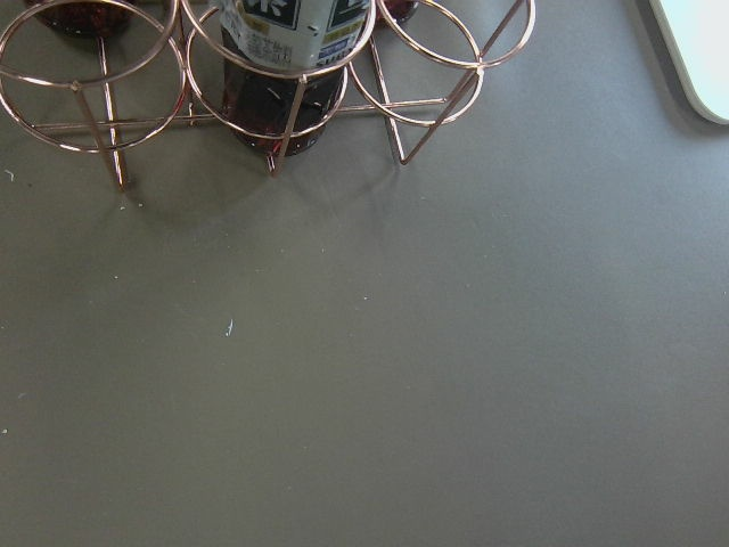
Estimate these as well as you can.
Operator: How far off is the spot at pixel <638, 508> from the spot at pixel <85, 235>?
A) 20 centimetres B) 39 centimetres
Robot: B
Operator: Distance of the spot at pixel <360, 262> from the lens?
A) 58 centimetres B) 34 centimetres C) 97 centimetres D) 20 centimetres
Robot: B
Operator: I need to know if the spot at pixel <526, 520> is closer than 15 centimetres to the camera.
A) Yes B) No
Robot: B
